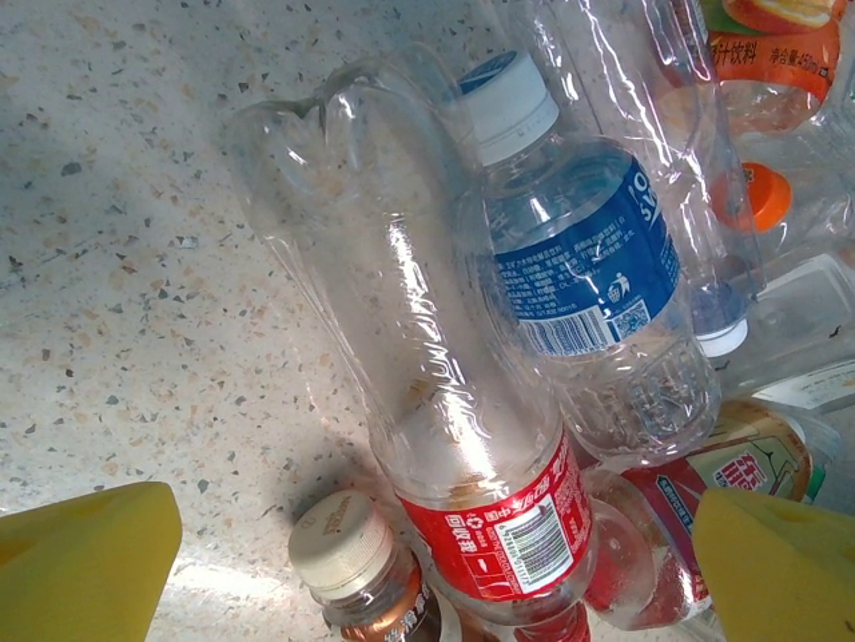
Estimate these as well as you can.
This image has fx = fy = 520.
(1) Which way would a fan aimed from the blue-labelled bottle located at [588, 268] at the beige cap located at [349, 551] push the air, left or right as seen by the camera?
(A) left
(B) right
Solution: A
(2) If this image were projected onto a thin translucent screen, which side of the beige cap located at [349, 551] would the blue-labelled bottle located at [588, 268] seem to be on, right or left, to someone standing beside the projector?
(A) right
(B) left
Solution: A
(3) Cropping away the lower part of the picture bit by bit, which of the beige cap located at [349, 551] or the blue-labelled bottle located at [588, 268] is the last to remain?
(A) the beige cap
(B) the blue-labelled bottle
Solution: B
